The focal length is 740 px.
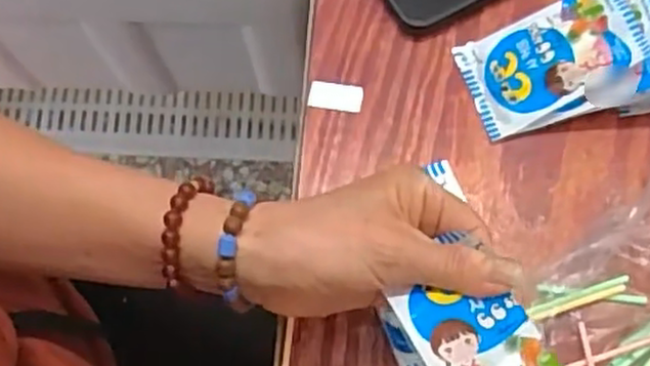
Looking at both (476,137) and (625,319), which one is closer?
(625,319)

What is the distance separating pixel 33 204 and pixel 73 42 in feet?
0.961

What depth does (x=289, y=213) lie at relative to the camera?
1.089 feet

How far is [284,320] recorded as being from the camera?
1.339ft

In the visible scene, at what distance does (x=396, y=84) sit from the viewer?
1.502 feet

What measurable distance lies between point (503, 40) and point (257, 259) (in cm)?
22.6

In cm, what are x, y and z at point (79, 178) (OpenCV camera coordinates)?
(-11.2, -0.2, 34.8)

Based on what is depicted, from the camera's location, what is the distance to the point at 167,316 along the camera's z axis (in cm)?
51.5

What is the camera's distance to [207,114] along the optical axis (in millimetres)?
642

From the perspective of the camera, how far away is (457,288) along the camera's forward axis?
0.321 meters

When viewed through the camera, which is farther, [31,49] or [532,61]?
[31,49]

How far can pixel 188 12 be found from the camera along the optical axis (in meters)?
0.556

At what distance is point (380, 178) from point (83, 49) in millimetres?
371

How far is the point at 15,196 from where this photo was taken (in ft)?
1.148

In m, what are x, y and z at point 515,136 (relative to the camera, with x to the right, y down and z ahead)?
(0.116, -0.028, 0.440)

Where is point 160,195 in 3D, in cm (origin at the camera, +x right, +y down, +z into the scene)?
(-7.4, 0.6, 33.9)

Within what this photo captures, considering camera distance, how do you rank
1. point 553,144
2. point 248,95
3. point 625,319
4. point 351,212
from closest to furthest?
point 351,212 → point 625,319 → point 553,144 → point 248,95

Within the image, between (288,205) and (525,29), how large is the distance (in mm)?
208

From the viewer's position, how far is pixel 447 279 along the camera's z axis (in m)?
0.321

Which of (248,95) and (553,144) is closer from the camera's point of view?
(553,144)

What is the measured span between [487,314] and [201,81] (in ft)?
1.419

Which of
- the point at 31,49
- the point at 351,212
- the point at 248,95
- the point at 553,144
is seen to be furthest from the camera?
the point at 248,95

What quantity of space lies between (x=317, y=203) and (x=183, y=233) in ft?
0.199
